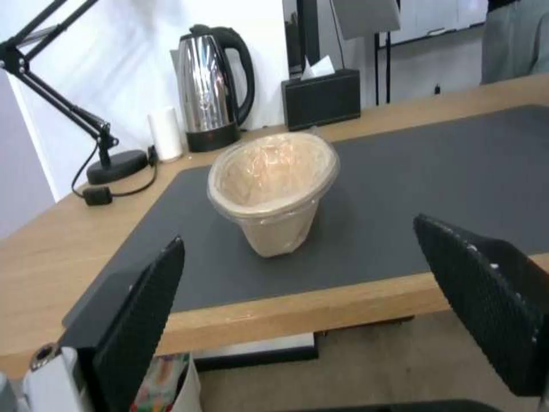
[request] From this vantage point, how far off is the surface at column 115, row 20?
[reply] 30 in.
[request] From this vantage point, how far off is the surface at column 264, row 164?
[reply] 16 in.
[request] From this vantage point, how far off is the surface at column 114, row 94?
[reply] 32 in.
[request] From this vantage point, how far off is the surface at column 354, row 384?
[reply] 42 in.
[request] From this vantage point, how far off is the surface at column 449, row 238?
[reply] 4 in.
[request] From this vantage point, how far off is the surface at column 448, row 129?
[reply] 21 in.
